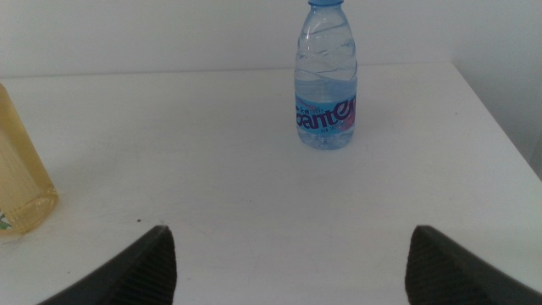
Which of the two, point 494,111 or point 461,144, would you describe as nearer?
point 461,144

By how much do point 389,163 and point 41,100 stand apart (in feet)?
1.636

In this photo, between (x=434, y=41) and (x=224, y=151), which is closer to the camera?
(x=224, y=151)

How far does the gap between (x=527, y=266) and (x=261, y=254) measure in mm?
196

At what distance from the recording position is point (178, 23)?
0.588 meters

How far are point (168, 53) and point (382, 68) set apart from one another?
0.339 metres

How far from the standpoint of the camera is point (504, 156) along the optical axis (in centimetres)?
38.7

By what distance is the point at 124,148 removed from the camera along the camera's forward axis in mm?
451

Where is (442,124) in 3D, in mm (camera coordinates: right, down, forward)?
(199, -33, 446)

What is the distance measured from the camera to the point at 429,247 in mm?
102

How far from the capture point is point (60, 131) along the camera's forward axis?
493 mm

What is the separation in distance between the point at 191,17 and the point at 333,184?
0.362 m

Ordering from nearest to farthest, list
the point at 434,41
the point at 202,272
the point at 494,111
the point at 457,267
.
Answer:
the point at 457,267 → the point at 202,272 → the point at 434,41 → the point at 494,111

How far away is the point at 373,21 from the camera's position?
0.558m

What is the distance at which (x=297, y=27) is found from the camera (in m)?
0.576

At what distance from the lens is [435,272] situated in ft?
0.327

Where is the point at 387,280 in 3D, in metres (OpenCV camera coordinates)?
(0.084, 0.093, 0.278)

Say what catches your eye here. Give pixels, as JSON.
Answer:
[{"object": "upright blue-capped water bottle", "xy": [326, 76]}]
